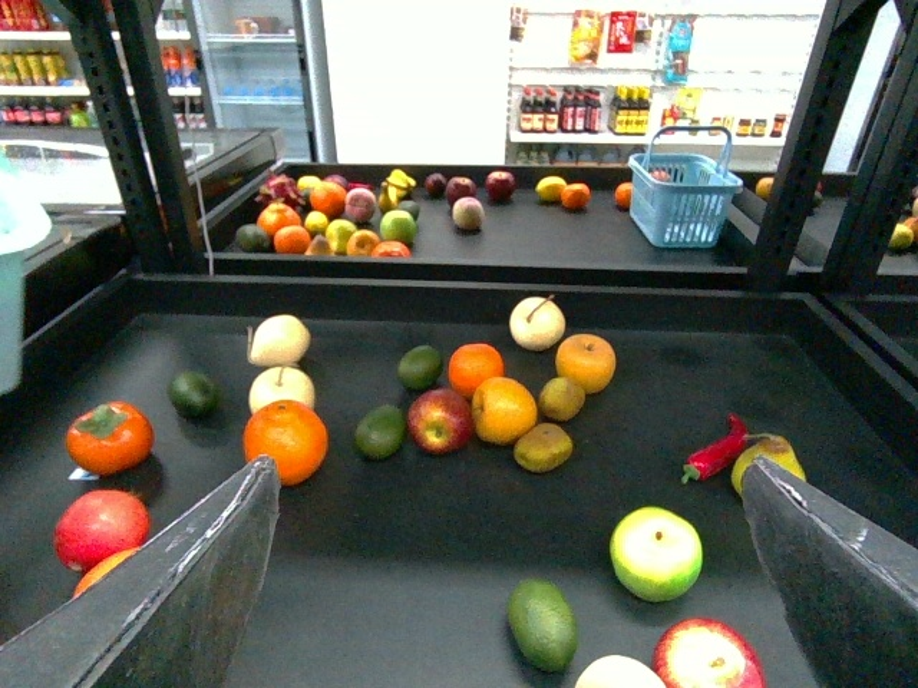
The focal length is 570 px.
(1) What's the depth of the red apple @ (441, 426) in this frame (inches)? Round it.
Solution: 27
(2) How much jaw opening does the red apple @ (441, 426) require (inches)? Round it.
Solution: 3
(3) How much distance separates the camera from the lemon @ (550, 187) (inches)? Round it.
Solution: 65
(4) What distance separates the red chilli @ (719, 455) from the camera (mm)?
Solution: 687
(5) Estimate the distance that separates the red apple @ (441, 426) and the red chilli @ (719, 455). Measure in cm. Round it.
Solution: 34
